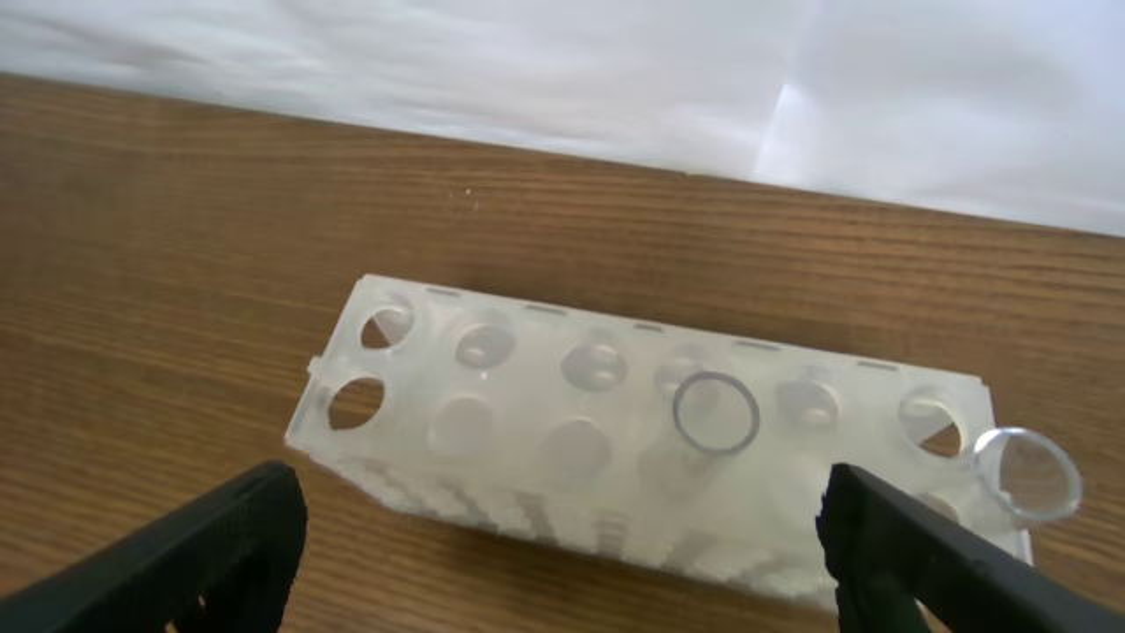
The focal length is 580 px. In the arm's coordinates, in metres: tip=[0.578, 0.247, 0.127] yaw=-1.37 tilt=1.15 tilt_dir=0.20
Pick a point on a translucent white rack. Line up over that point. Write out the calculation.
Translucent white rack: at (607, 436)
Spot straight below the gripper: (585, 589)
Error right in the picture: about 0.008 m
Error up in the picture: about 0.027 m
Picture right, in the arm's axes = (cos(yaw), sin(yaw)) = (cos(-1.37), sin(-1.37)) = (0.199, -0.980)
Picture up, in the arm's axes = (-sin(yaw), cos(yaw)) = (0.980, 0.199)
Move = error right * picture right + error up * picture up = 0.008 * (0.199, -0.980) + 0.027 * (0.980, 0.199) = (0.028, -0.002) m
Goal = tip + move = (0.578, 0.247) + (0.028, -0.002) = (0.606, 0.245) m
Distance to move = sqrt(0.028^2 + (-0.002)^2) = 0.028 m
Lined up before moving (within 0.02 m)? 0.028 >= 0.02, so no
